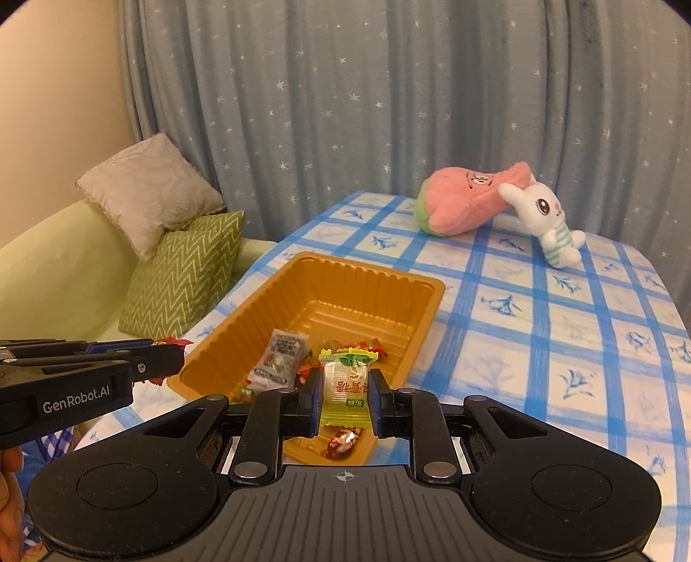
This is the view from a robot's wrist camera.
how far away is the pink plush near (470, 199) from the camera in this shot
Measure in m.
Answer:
0.540 m.
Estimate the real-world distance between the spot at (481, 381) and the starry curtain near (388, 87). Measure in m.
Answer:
0.723 m.
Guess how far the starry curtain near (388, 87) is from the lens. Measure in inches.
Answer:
27.1 in.
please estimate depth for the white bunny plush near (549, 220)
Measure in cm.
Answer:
46.4 cm.
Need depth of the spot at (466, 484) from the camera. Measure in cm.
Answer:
5.3 cm.
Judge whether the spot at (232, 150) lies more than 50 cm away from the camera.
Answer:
Yes.
